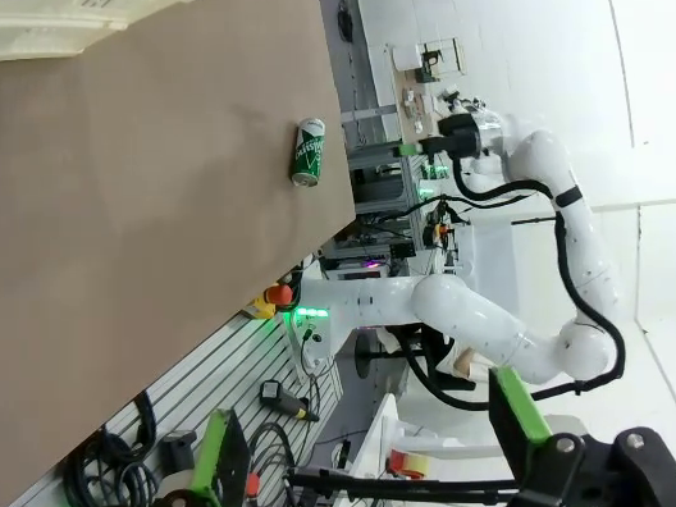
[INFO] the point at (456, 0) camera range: 3.82 m
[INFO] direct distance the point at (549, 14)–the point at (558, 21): 0.10 m
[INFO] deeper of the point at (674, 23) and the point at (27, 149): The point at (674, 23)
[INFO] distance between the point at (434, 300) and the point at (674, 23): 4.17 m
